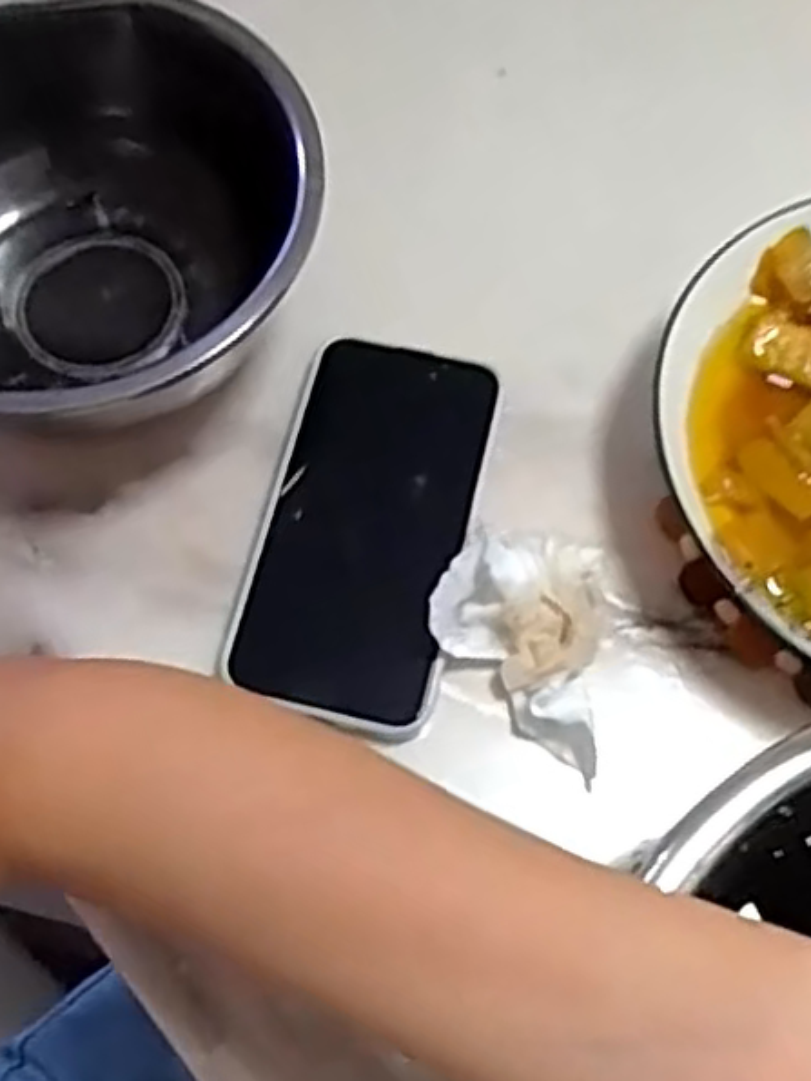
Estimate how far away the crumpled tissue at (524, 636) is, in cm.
37.1
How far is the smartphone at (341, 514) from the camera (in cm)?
39.7
